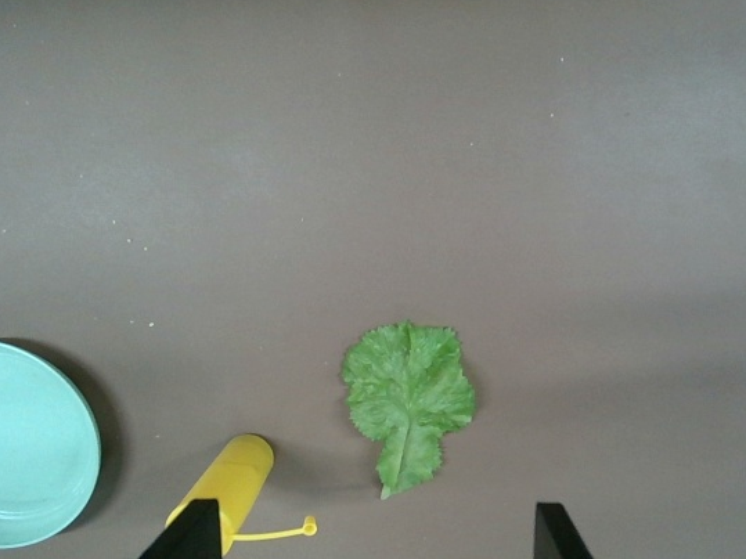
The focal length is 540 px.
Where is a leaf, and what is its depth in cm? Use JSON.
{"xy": [410, 392], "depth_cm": 49.1}
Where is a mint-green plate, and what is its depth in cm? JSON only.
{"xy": [35, 433], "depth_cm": 49.5}
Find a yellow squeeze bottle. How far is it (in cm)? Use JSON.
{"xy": [235, 476], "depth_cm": 42.7}
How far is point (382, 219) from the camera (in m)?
0.472
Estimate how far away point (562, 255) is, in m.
0.480
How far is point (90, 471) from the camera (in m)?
0.489
